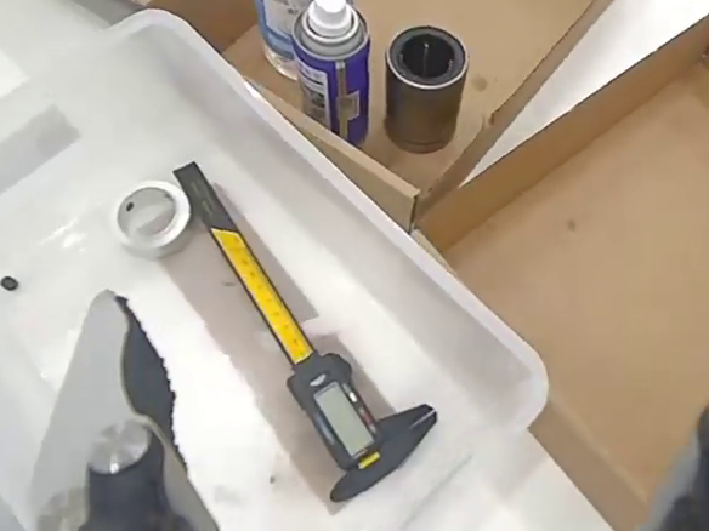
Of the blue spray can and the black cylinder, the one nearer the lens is the blue spray can.
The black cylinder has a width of 1.8 inches.
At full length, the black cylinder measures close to 3.2 inches.
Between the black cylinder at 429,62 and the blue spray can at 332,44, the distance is 3.2 inches.
